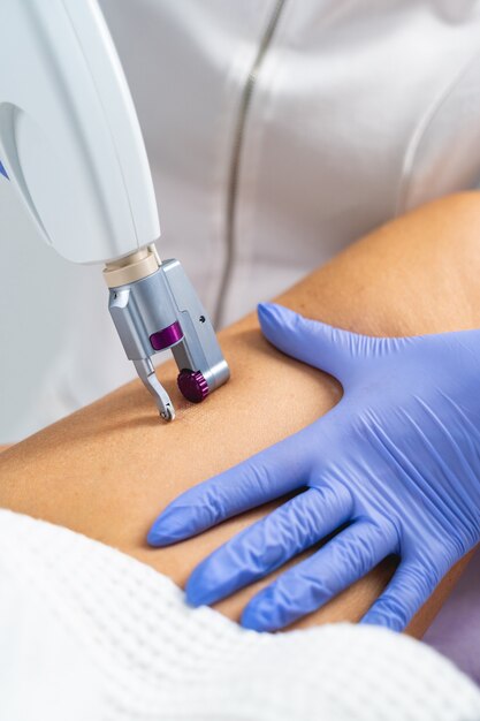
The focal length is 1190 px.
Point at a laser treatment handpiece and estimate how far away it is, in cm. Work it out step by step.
Pixel: (164, 326)
Edge pixels: (129, 259), (203, 397)
Apparent size = sqrt((203 - 129)^2 + (397 - 259)^2) = 157 px
True size ≈ 6.6 cm
Distance from the camera = focal length * true size / apparent size = 1190 * 6.6 / 157 = 50.0 cm
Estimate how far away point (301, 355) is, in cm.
56.5
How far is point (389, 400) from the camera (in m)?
0.532
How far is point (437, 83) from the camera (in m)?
0.640
